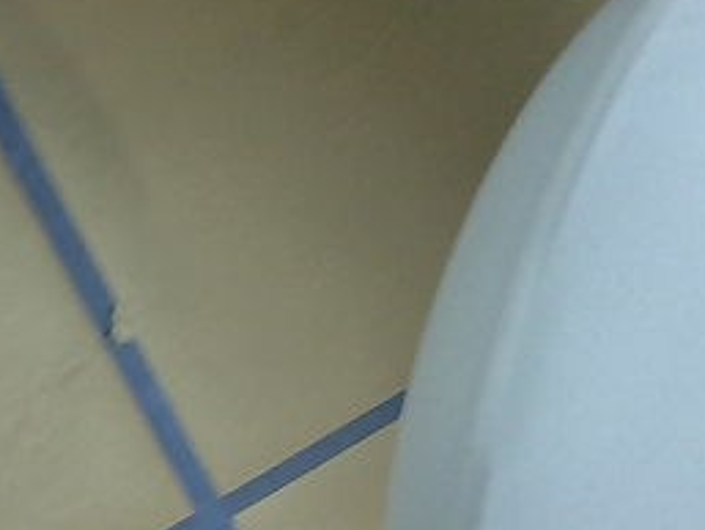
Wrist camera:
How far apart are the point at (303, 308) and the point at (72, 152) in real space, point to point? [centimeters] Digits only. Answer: 10.3
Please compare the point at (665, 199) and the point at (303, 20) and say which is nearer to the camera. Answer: point at (665, 199)
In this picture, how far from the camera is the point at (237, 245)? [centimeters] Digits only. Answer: 44.1
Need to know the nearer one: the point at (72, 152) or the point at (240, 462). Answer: point at (72, 152)
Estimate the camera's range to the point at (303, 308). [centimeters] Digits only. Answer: 45.9
